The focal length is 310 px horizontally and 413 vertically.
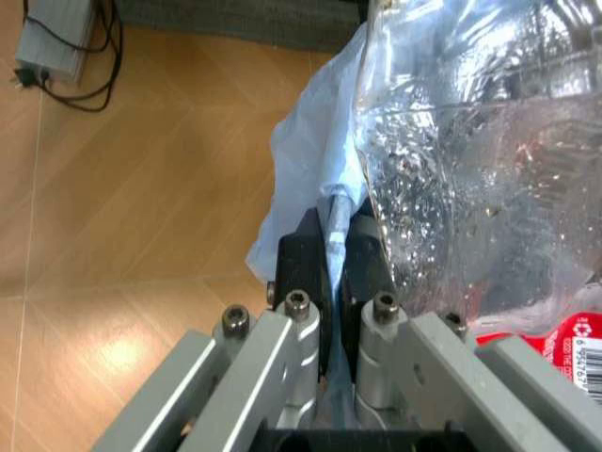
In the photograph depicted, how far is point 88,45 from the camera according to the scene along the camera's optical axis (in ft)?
2.85

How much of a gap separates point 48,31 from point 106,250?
477 mm

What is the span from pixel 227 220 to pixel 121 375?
0.39 m

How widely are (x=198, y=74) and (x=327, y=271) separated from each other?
983 mm

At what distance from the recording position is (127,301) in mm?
761

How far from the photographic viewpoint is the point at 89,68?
859mm

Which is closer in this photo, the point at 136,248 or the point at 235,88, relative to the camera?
the point at 136,248

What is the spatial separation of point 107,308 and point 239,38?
0.73 meters

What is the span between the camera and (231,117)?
0.94 metres

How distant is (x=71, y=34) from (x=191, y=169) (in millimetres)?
420

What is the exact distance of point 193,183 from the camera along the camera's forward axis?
0.87 m

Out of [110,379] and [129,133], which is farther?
[129,133]

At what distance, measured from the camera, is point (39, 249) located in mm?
736

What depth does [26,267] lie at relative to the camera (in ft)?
2.37

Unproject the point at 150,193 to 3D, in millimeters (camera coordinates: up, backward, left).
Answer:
(73, -832, 406)

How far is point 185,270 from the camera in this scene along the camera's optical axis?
81.3 cm

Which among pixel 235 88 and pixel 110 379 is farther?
pixel 235 88

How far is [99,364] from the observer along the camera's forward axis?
717mm

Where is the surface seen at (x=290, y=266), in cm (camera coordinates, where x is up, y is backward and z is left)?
(-0.9, -9.3, 0.2)

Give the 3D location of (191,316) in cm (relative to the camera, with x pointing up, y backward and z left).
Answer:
(-17.2, -79.1, 27.9)

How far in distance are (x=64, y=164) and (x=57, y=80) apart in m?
0.19
